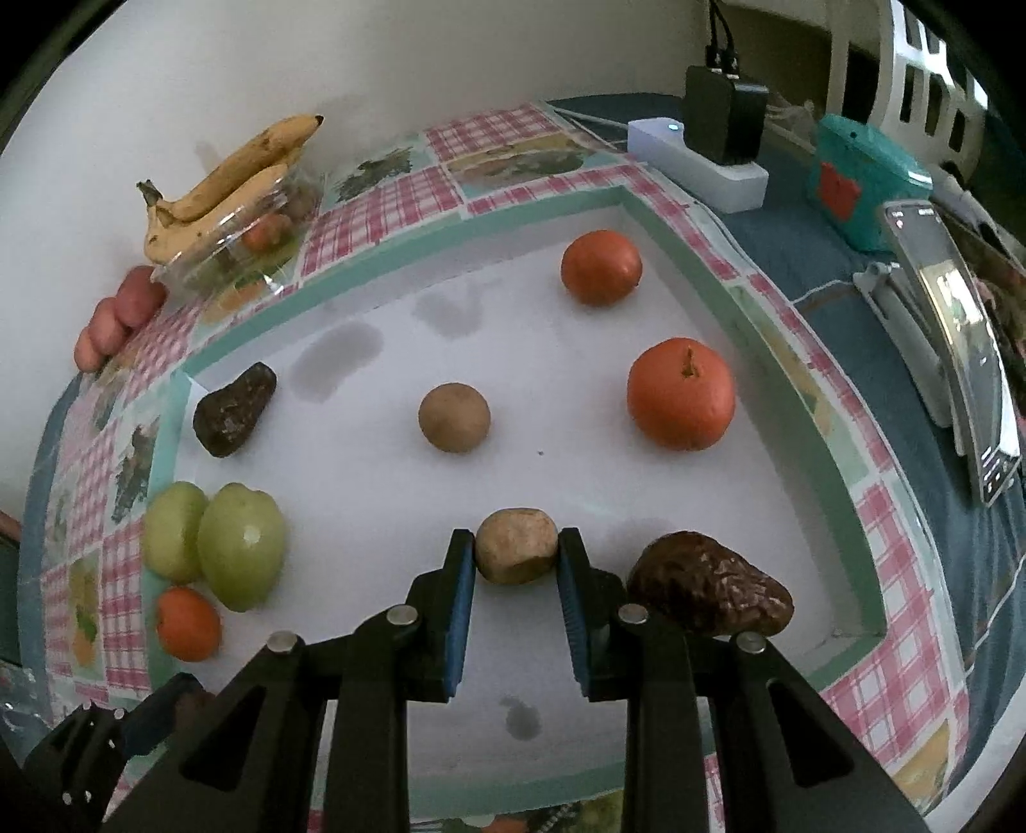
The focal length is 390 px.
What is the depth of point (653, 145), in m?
0.219
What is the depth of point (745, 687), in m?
0.053
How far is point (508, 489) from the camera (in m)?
0.144
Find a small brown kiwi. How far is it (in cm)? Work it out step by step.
Pixel: (454, 414)
Endpoints: (418, 417), (490, 417)
Apparent span = 490 - 418 = 72 px
True span ≈ 2.7 cm
Distance from the camera = focal length · true span / apparent span = 390 · 2.7 / 72 = 14.6 cm
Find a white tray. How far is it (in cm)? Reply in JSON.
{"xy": [372, 504], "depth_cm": 15.1}
